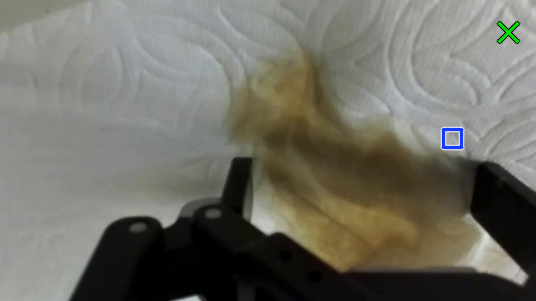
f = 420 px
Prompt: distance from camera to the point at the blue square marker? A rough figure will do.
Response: I'd estimate 14 cm.

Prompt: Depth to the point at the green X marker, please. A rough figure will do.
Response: The camera is 12 cm from the point at the green X marker.

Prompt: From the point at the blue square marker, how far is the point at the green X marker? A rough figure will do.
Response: About 4 cm apart.

